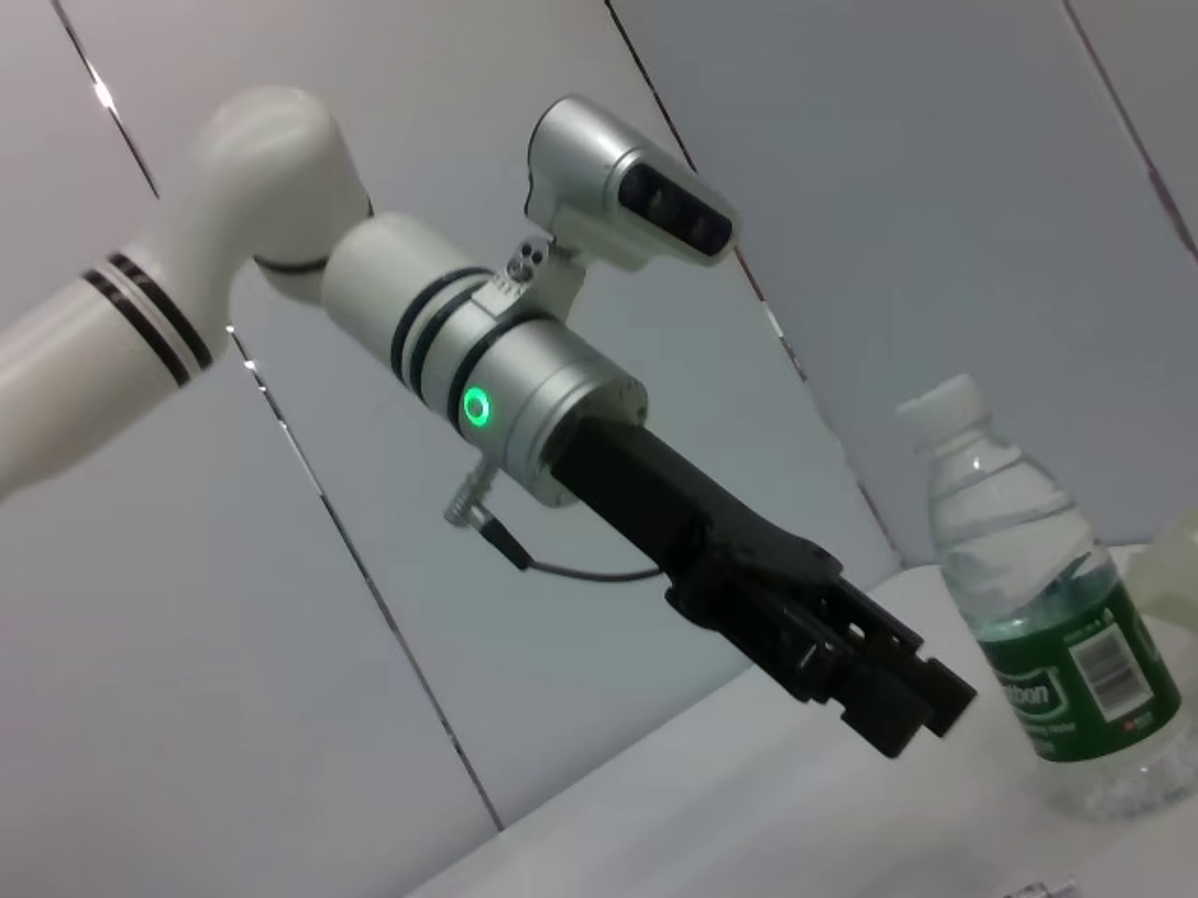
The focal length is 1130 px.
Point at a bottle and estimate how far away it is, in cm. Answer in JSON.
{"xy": [1037, 590], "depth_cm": 42.1}
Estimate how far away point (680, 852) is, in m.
0.625
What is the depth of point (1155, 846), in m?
0.406
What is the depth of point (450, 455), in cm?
87.8
